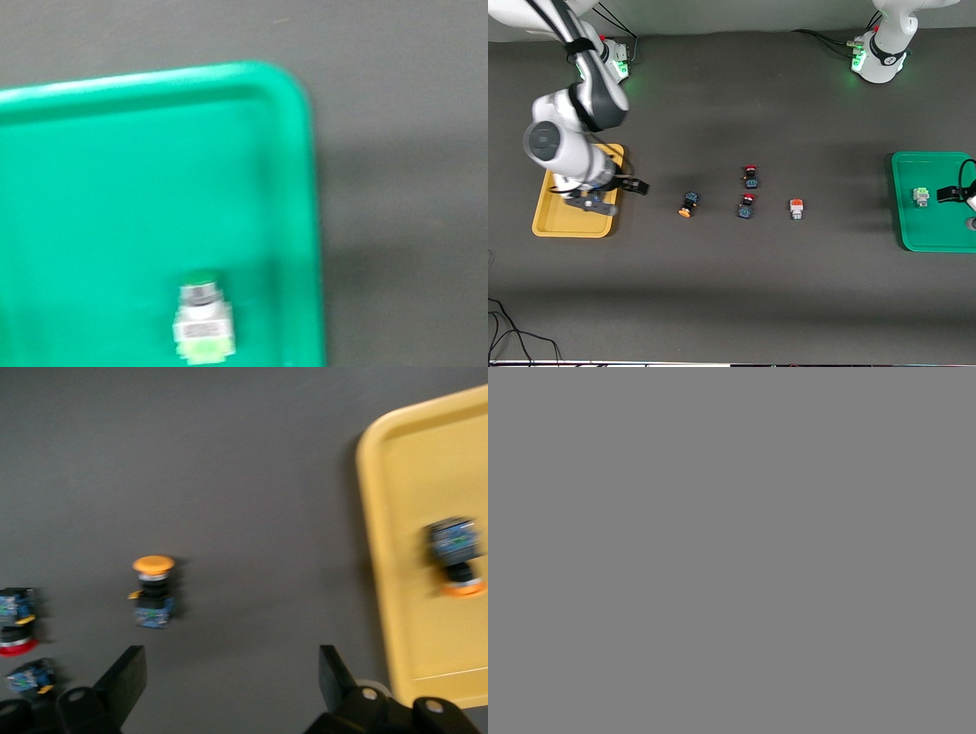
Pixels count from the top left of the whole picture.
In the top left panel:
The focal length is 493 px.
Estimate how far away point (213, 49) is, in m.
0.319
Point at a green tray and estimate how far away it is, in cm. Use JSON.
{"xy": [68, 228], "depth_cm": 35.7}
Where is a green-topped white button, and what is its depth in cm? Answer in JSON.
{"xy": [201, 326], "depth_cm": 34.5}
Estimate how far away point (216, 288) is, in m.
0.348
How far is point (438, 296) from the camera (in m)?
0.362
